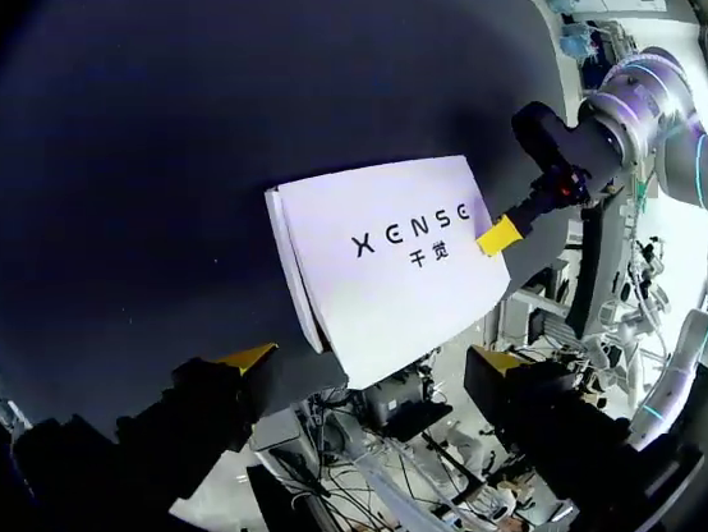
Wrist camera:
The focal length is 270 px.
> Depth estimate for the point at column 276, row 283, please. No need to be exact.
I'd estimate 23 centimeters.
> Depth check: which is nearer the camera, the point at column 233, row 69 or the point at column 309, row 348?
The point at column 233, row 69.
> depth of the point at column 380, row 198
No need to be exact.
20 centimeters or so.
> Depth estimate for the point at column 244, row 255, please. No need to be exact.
Depth: 21 centimeters.
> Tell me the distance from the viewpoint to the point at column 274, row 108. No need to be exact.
I'd estimate 19 centimeters.
